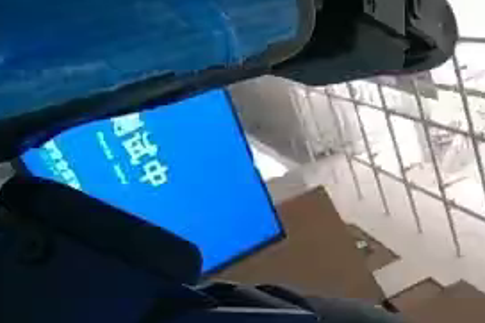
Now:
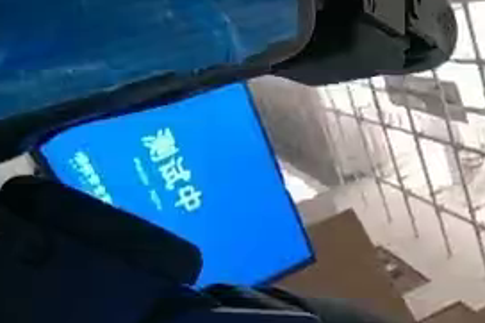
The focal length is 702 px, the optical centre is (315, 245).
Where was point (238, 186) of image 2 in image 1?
[205, 162]
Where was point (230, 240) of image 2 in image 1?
[199, 216]
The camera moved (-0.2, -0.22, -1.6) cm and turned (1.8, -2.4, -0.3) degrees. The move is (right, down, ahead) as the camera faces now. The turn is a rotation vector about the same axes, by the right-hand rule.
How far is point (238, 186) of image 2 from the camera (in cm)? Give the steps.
Match in image 1: (205, 162)
Lens distortion: small
Corrected for the turn = (205, 162) rotated by (-1.8, 2.4, 0.3) degrees = (236, 184)
Parallax in x = 236 - 238 = -2 px, too small to triangulate
Depth: about 129.9 cm
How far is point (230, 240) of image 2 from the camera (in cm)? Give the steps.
Match in image 1: (199, 216)
Lens distortion: small
Corrected for the turn = (199, 216) rotated by (-1.8, 2.4, 0.3) degrees = (229, 238)
Parallax in y = 238 - 240 = -2 px, too small to triangulate
Depth: about 131.0 cm
